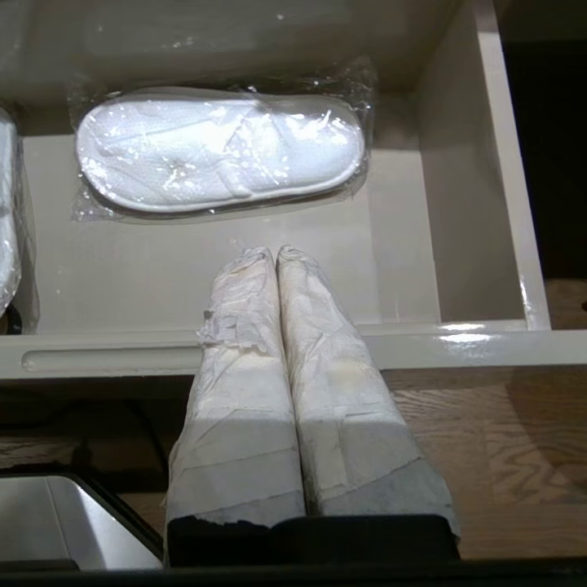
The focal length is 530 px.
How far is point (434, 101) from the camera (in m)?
0.49
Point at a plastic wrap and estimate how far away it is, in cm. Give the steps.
Pixel: (196, 147)
Endpoints: (75, 153), (371, 129)
Span in pixels = sqrt((371 - 75)^2 + (153 - 129)^2) = 297 px
True span: about 29.0 cm
Distance = focal length * true span / span in pixels = 530 * 29.0 / 297 = 51.8 cm
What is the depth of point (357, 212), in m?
0.52
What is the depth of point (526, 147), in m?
0.96
